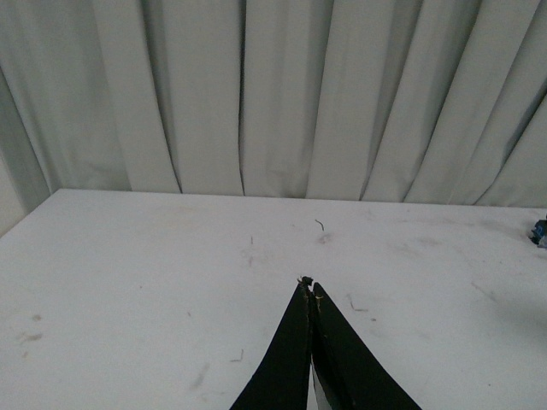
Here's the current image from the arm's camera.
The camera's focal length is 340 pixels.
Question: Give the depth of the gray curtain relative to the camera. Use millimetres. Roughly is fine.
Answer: Estimated at 532 mm.

